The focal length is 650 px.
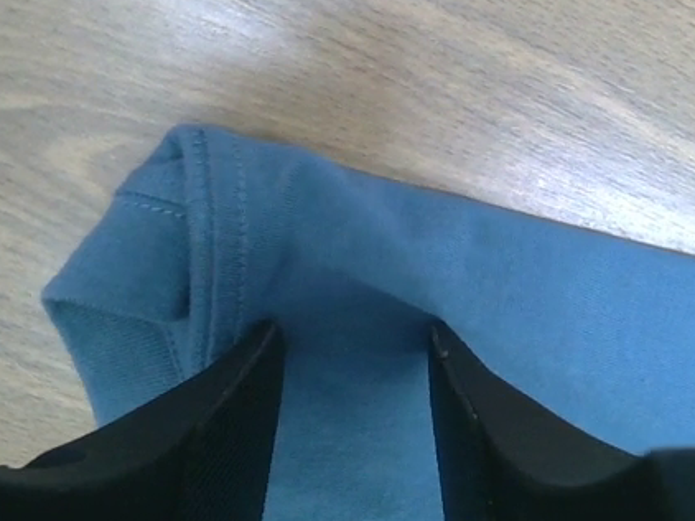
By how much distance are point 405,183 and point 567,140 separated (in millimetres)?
40

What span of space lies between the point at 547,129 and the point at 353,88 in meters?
0.047

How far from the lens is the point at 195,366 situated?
14.1 cm

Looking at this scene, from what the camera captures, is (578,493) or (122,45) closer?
(578,493)

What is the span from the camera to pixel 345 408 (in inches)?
6.09

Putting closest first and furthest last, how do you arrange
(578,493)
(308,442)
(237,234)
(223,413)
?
(578,493), (223,413), (237,234), (308,442)

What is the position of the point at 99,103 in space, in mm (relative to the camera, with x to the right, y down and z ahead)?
(-54, -34, 142)

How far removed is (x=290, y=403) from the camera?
0.504ft

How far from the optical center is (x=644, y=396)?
0.165 metres

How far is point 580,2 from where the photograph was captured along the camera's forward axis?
0.144 m

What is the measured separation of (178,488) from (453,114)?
10.5cm

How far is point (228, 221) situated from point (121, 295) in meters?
0.027

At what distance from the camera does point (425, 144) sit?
0.150 metres

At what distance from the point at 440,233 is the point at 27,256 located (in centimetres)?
9.4

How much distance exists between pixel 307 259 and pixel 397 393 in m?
0.041

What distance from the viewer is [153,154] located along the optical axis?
0.473 ft

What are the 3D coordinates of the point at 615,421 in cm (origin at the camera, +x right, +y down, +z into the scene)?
(7.1, 4.3, 16.7)

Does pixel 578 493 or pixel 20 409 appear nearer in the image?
pixel 578 493

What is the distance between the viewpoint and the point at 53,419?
15.9 cm

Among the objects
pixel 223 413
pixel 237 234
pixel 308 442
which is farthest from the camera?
pixel 308 442

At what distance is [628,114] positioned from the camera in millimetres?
151

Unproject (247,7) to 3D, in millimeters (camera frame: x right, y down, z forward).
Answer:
(-21, -55, 140)

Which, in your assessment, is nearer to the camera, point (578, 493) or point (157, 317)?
point (578, 493)
